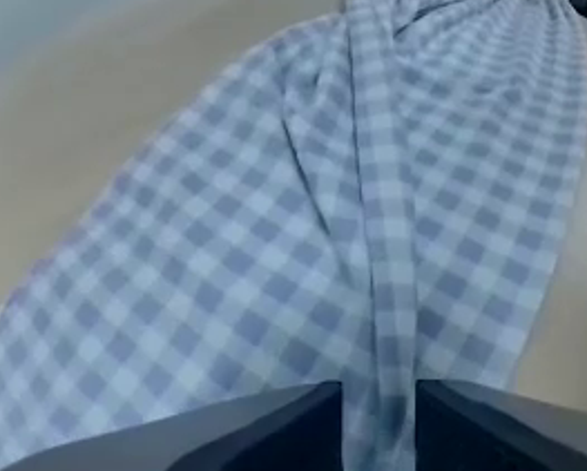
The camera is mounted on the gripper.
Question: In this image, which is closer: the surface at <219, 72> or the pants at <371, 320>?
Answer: The pants at <371, 320> is closer to the camera.

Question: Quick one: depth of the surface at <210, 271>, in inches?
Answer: The surface at <210, 271> sits about 6.1 in away.

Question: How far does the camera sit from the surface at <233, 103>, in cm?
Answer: Around 21.3 cm.

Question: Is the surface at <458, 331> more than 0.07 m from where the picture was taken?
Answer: Yes

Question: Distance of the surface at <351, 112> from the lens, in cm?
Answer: Estimated at 19.1 cm.

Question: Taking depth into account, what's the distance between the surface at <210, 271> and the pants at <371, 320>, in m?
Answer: 0.075 m or so.

